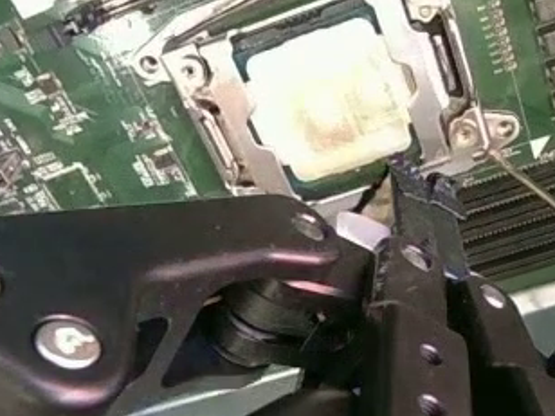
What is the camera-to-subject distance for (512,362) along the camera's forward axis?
4.05 inches

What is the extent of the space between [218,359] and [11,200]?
16.5cm

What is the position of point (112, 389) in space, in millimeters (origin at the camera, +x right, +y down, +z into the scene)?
(-16, 18, 71)

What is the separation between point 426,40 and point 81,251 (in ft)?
0.468

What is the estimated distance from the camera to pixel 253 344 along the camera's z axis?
0.107m

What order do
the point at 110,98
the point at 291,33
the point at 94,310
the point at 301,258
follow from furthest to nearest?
1. the point at 110,98
2. the point at 291,33
3. the point at 301,258
4. the point at 94,310

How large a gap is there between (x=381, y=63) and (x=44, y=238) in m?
0.140

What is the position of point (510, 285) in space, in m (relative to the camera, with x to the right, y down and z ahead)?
(0.082, 0.027, 0.244)

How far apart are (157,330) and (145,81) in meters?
0.140

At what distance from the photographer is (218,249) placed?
98 mm

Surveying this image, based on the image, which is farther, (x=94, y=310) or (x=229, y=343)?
(x=229, y=343)

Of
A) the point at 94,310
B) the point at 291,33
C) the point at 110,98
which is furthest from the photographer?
the point at 110,98

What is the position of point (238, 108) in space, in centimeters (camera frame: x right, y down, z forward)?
(-1.1, -2.9, 21.6)

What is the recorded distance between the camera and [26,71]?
0.740 feet

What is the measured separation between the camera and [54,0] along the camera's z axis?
19.8 centimetres

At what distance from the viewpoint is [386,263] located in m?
0.115

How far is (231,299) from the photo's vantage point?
4.21 inches

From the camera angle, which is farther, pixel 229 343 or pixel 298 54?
pixel 298 54

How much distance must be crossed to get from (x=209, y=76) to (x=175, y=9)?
0.020 m

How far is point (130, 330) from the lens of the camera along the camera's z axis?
3.06 inches

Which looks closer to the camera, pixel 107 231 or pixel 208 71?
pixel 107 231

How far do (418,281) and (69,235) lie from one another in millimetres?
55

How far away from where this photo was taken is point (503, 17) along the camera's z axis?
0.659ft
